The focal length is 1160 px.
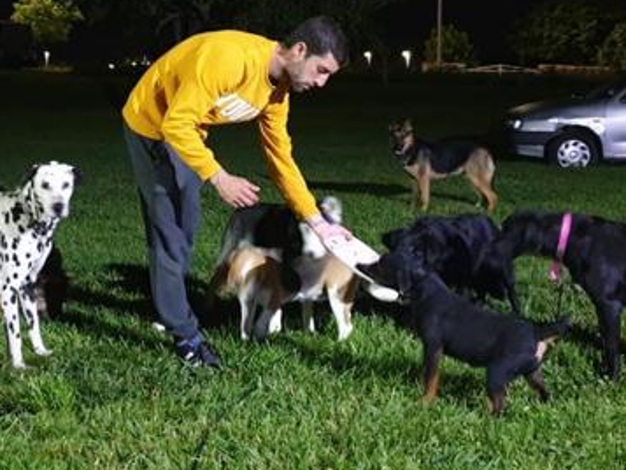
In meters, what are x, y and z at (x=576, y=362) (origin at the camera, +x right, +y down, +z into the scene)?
(1.44, 0.70, 6.39)

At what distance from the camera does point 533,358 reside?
518cm

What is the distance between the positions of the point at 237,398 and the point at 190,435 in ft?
1.99

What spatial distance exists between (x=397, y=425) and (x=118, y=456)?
1.25 meters

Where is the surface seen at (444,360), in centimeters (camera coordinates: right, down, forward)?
(72, 69, 640)

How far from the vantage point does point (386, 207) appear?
42.9ft

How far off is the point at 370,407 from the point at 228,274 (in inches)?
79.0

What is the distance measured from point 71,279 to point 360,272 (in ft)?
11.0

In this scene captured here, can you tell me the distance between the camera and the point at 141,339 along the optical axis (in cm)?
682

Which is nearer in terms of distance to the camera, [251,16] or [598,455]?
[598,455]

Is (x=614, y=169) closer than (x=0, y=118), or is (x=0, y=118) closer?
(x=614, y=169)

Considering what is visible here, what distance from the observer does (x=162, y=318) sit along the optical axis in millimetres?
6250

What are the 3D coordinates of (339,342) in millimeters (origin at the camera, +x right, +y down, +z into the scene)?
(152, 623, 6703)

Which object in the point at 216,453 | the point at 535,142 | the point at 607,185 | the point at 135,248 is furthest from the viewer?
the point at 535,142

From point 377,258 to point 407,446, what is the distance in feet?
4.15

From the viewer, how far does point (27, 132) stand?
82.4 feet

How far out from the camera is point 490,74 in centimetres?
5601

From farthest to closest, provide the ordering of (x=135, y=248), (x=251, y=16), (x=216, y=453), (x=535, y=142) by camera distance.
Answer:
(x=251, y=16) > (x=535, y=142) > (x=135, y=248) > (x=216, y=453)

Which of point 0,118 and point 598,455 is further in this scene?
point 0,118

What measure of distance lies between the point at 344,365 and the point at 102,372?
4.23 feet

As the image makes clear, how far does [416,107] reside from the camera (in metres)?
36.9

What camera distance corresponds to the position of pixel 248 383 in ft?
19.2

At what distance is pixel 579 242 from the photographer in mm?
6118
